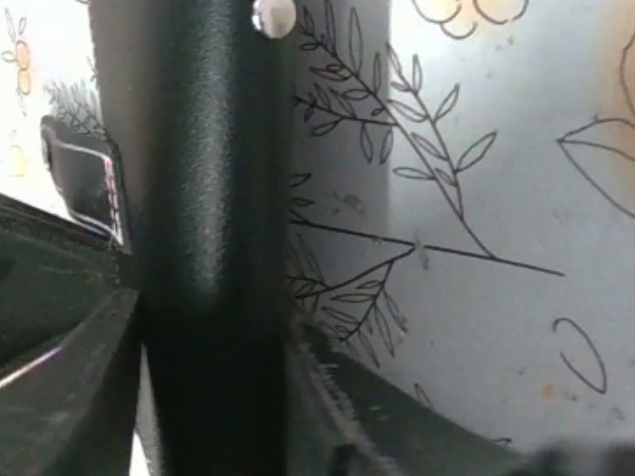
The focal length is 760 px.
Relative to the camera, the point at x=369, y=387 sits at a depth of 9.7 cm.
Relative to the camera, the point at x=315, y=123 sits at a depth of 13.5 cm.
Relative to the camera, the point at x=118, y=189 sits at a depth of 12.3 cm.
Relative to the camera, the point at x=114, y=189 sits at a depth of 12.6 cm.
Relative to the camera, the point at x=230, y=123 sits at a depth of 10.7 cm.
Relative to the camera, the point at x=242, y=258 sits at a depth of 11.5 cm.
